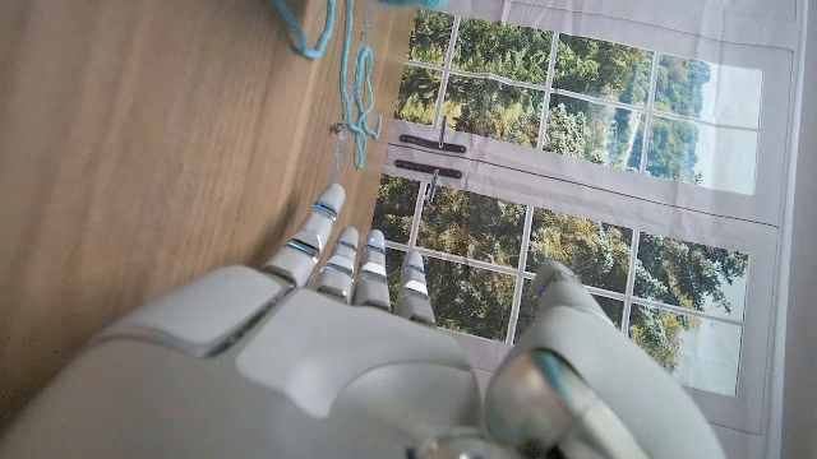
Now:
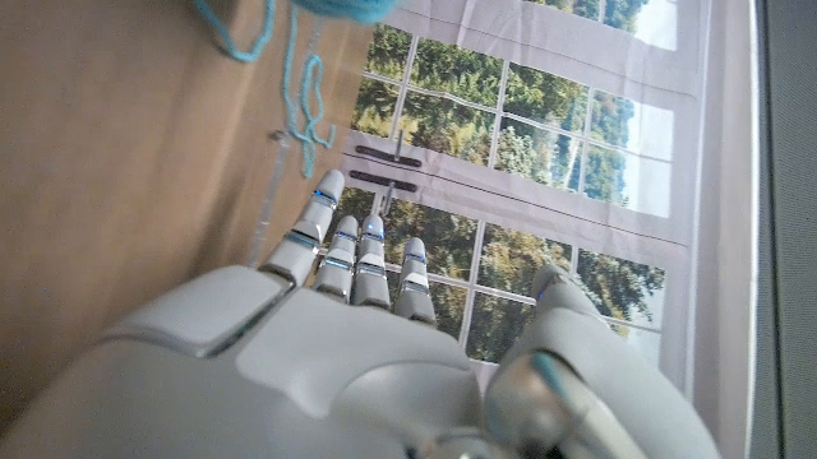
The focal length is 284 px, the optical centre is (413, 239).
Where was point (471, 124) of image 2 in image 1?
[518, 104]
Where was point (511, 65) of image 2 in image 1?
[561, 37]
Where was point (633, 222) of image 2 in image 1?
[708, 201]
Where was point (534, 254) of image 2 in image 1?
[588, 239]
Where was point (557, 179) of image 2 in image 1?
[614, 157]
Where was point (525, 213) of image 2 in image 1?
[579, 196]
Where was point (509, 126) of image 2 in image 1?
[560, 104]
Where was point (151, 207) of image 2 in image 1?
[246, 197]
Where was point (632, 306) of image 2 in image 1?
[705, 295]
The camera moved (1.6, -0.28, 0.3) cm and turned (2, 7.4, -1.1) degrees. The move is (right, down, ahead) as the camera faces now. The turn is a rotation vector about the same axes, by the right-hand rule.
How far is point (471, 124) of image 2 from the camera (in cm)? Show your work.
Same point in image 1: (518, 104)
Lens distortion: small, but non-square pixels can throw off triangulation
Depth ≈ 56.9 cm
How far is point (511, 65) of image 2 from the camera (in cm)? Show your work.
Same point in image 1: (561, 37)
Lens distortion: small, but non-square pixels can throw off triangulation
Depth ≈ 60.3 cm
